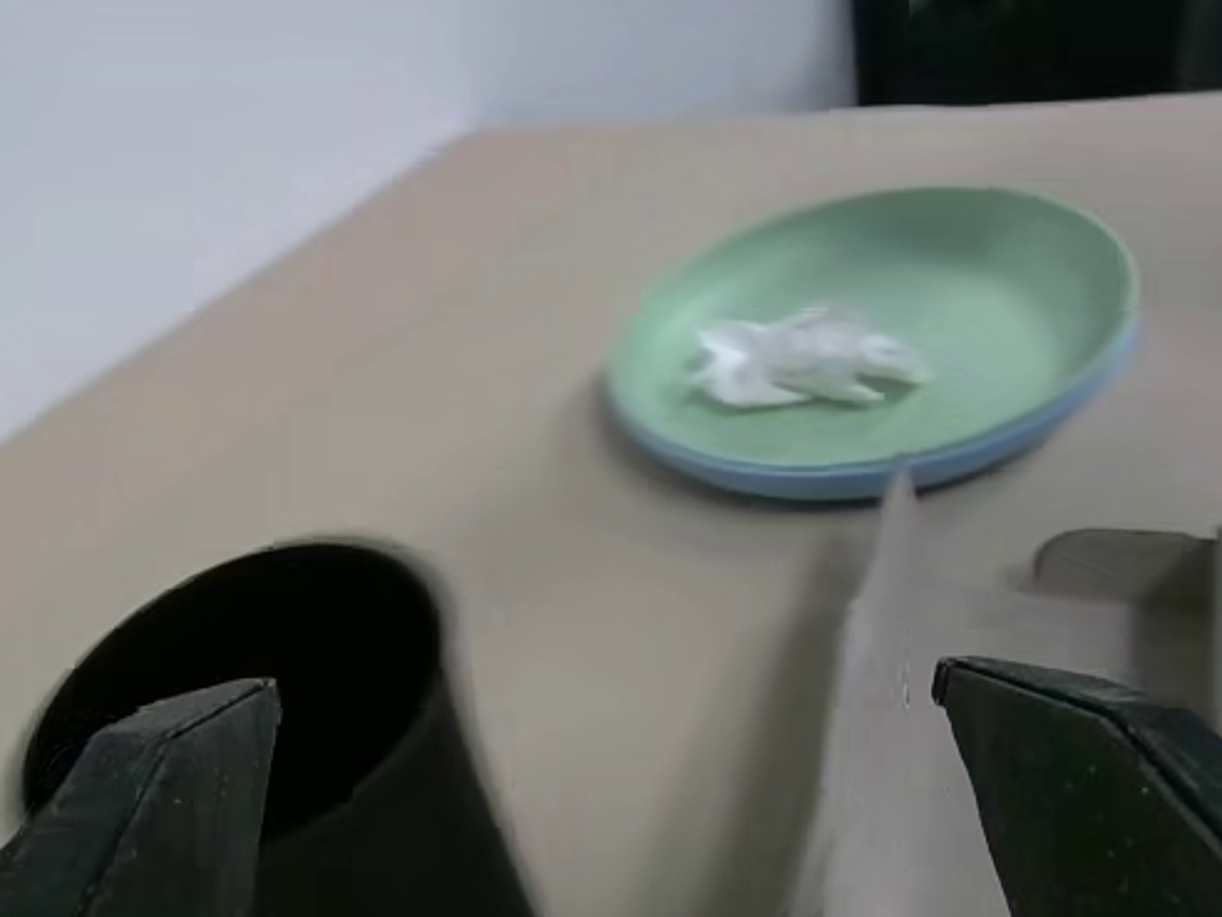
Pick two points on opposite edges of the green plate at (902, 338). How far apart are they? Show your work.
Actual size ~ 18.3 cm
Opposite edges: (612, 396), (1136, 292)
Apparent size = sqrt((1136 - 612)**2 + (396 - 292)**2) = 534 px
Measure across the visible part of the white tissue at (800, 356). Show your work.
Actual size ~ 7.8 cm
Opposite edges: (703, 359), (919, 353)
Apparent size = sqrt((919 - 703)**2 + (359 - 353)**2) = 216 px
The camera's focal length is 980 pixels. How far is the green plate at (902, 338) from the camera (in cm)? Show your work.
Distance from the camera = focal length * actual size / apparent size = 980 * 18.3 / 534 = 33.6 cm
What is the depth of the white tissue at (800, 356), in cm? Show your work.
Distance from the camera = focal length * actual size / apparent size = 980 * 7.8 / 216 = 35.4 cm
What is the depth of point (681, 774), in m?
0.260
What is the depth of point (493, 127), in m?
0.735
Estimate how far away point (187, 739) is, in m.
0.079
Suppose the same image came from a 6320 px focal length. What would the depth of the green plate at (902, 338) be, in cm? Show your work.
Distance from the camera = focal length * actual size / apparent size = 6320 * 18.3 / 534 = 216.6 cm
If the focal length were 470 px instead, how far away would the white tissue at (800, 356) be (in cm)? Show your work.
Distance from the camera = focal length * actual size / apparent size = 470 * 7.8 / 216 = 17.0 cm
